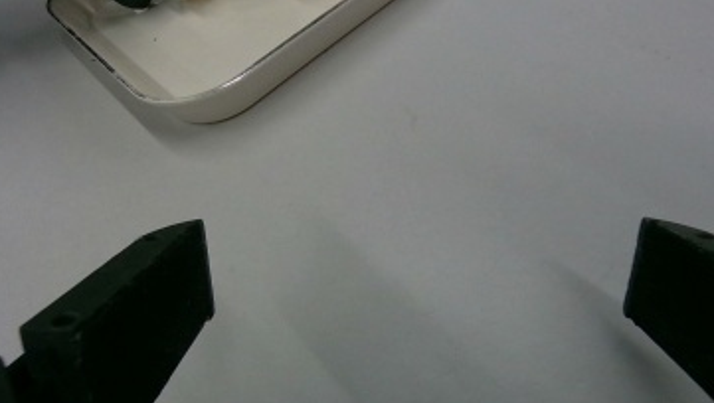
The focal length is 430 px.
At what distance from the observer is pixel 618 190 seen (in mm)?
119

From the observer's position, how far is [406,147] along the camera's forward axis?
143 millimetres

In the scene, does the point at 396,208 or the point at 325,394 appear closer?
the point at 325,394

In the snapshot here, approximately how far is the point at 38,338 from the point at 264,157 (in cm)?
10.3

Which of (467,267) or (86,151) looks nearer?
(467,267)

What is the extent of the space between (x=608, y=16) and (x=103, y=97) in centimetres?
21.1

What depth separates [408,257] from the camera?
0.12 m

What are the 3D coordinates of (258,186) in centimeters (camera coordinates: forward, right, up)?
(14.6, -3.3, 0.5)

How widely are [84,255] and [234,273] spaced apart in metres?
0.06

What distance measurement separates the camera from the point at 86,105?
0.627ft

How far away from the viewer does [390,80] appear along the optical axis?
6.43 inches

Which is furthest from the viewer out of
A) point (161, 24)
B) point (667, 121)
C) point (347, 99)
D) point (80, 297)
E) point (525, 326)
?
point (161, 24)

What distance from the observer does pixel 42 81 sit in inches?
8.22

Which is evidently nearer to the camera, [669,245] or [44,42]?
[669,245]

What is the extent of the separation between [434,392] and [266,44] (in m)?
0.15

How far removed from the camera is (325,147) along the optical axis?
0.493 feet

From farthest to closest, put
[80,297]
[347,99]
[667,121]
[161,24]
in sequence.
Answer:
[161,24] > [347,99] > [667,121] > [80,297]

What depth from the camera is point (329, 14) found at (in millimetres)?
163

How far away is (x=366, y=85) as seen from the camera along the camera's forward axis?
16.4 centimetres

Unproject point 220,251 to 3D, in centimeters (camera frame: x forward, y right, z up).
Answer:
(13.4, -4.2, -1.6)

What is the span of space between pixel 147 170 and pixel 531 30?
0.15 m

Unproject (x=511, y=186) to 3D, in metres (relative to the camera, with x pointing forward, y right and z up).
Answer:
(0.127, 0.046, 0.004)

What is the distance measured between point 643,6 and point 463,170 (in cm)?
10.5
